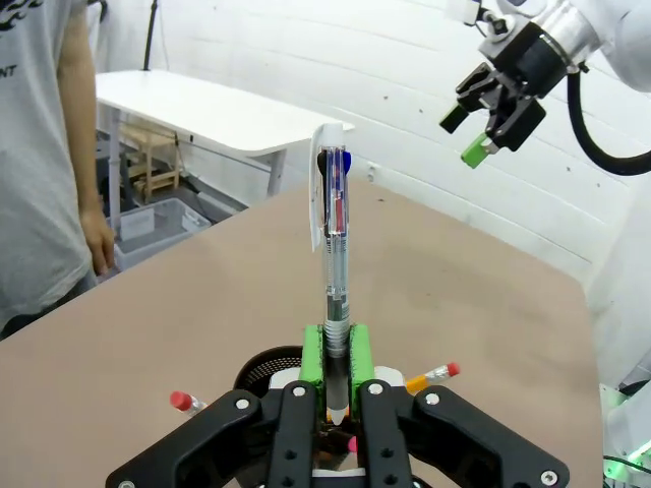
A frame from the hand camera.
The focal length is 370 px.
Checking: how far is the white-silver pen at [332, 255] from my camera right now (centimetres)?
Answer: About 12.6 centimetres.
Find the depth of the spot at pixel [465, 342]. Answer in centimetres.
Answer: About 40.8 centimetres.
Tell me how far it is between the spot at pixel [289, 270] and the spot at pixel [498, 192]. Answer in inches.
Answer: About 53.8 inches.
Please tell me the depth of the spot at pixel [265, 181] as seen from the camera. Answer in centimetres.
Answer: About 210.0 centimetres.
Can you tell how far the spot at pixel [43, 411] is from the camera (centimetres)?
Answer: About 21.8 centimetres.
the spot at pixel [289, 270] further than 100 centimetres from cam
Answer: Nope.
